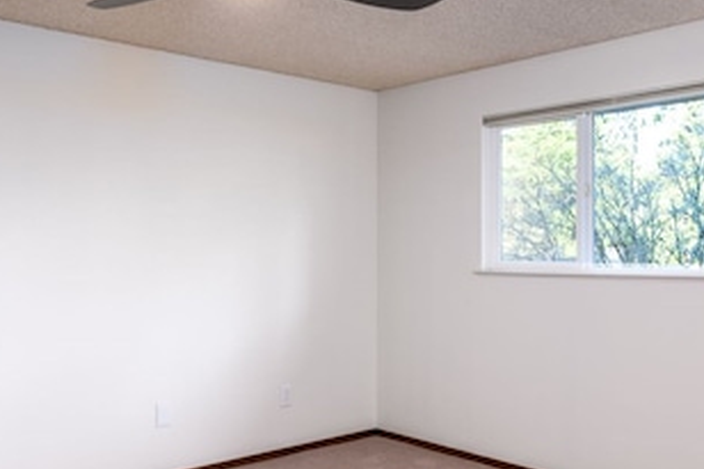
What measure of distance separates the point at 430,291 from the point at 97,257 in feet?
6.63

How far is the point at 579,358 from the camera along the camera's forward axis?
151 inches

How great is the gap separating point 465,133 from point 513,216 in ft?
1.88

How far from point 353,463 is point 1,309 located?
206 cm

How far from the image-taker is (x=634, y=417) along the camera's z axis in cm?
361

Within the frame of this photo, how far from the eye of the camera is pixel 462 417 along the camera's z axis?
441 cm

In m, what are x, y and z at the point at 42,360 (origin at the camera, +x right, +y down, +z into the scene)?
(-1.48, 0.60, 3.52)

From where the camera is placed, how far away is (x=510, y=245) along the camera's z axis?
4.34 metres

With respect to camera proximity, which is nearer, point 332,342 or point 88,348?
point 88,348

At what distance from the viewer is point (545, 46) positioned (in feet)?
12.7

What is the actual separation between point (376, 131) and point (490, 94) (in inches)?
37.9

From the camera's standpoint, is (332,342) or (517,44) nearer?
(517,44)

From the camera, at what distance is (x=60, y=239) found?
3601 mm

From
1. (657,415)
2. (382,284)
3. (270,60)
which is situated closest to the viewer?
(657,415)

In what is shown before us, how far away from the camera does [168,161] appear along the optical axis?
400 centimetres

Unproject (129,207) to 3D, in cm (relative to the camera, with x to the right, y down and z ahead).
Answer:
(-115, -14, 385)

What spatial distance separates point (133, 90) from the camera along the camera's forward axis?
12.7ft

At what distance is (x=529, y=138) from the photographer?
14.0 ft

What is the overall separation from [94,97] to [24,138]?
0.42m

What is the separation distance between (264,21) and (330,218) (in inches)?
63.4

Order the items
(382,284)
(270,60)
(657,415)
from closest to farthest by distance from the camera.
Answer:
(657,415), (270,60), (382,284)

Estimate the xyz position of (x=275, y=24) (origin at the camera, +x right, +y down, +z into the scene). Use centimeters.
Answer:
(-36, -97, 349)

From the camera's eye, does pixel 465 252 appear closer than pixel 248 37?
No
